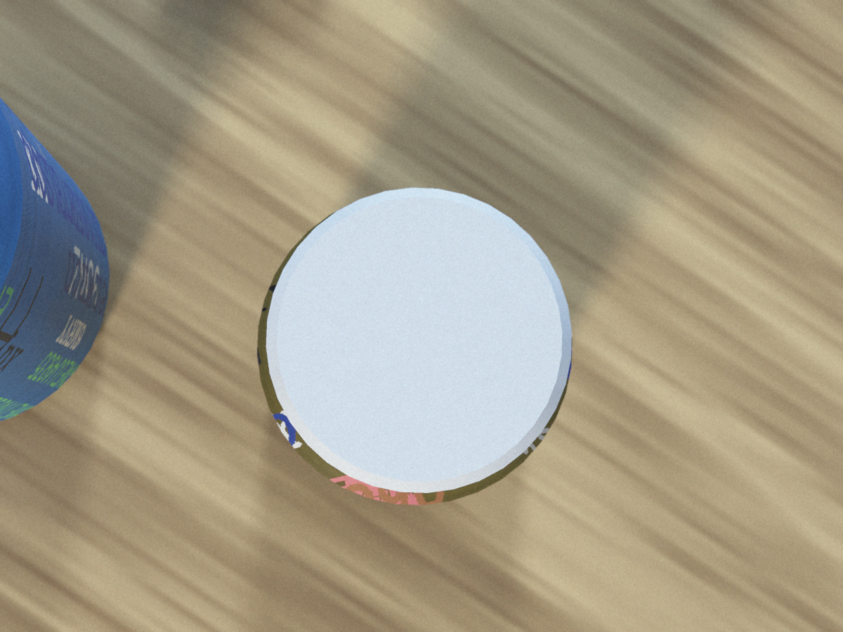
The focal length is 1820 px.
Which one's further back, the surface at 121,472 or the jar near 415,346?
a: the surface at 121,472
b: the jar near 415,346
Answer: a
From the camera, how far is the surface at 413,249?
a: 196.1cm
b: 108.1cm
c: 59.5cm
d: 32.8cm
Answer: d
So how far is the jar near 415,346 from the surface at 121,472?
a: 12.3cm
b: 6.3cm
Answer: a
